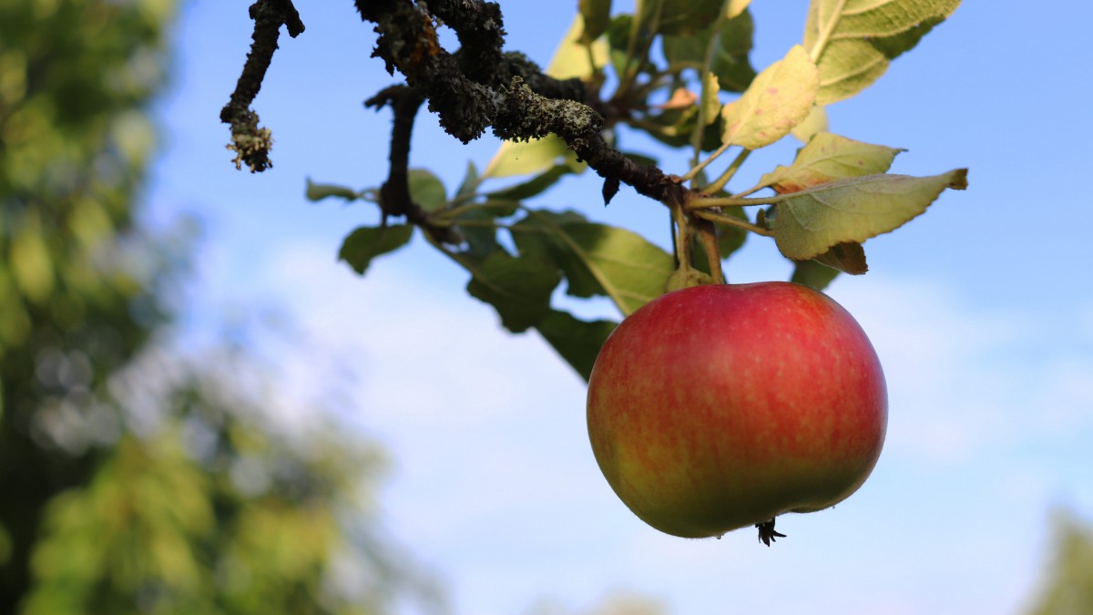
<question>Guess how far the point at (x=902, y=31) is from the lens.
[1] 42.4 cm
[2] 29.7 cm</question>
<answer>1</answer>
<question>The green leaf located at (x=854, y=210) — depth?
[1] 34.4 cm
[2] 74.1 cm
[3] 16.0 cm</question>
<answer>1</answer>
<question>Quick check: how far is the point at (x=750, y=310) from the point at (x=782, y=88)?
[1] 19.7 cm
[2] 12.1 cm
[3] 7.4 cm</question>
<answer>3</answer>
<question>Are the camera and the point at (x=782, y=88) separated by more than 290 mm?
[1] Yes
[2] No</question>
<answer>1</answer>
